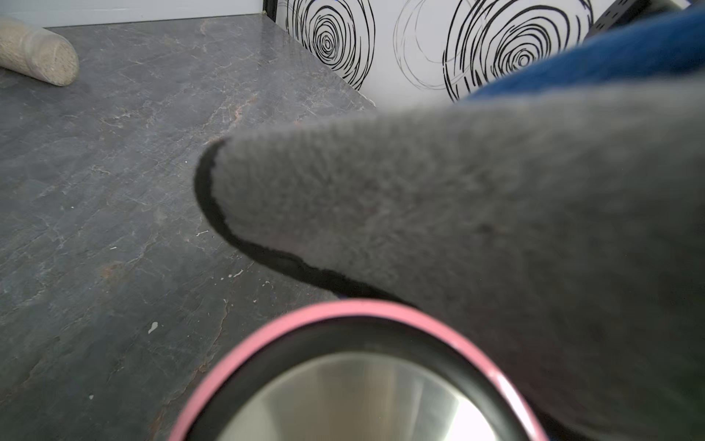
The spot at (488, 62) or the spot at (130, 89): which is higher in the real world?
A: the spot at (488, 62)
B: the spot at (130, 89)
A
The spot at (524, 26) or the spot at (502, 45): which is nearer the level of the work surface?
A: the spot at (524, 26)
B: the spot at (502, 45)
B
